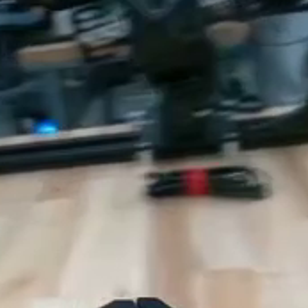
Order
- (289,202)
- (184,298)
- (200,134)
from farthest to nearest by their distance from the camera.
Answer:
(200,134) → (289,202) → (184,298)

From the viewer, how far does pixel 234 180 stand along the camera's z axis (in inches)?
23.83

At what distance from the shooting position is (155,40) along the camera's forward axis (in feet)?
1.812

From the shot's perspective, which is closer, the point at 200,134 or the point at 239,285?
the point at 239,285

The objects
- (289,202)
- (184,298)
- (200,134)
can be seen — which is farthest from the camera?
(200,134)

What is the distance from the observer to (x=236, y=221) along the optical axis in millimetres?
549

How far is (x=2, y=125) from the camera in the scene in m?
3.889

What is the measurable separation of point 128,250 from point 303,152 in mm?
294

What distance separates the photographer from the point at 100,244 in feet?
1.736

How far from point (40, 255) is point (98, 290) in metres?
0.093

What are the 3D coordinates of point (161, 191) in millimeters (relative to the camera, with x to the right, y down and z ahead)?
(6, 40, 617)

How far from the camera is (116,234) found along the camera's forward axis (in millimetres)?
547

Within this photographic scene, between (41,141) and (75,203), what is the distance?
22.1 cm

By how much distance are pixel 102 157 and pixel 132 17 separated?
24.0cm

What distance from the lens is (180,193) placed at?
0.620 meters

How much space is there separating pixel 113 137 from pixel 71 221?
0.232 meters

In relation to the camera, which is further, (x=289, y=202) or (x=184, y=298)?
(x=289, y=202)

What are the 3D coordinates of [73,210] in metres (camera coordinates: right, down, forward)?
(-0.087, 0.061, 0.612)

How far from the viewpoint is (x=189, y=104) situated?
733mm

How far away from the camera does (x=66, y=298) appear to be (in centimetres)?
44.4

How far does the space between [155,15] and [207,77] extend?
19.8 cm

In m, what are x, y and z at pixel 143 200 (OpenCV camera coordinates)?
(-0.013, 0.050, 0.625)
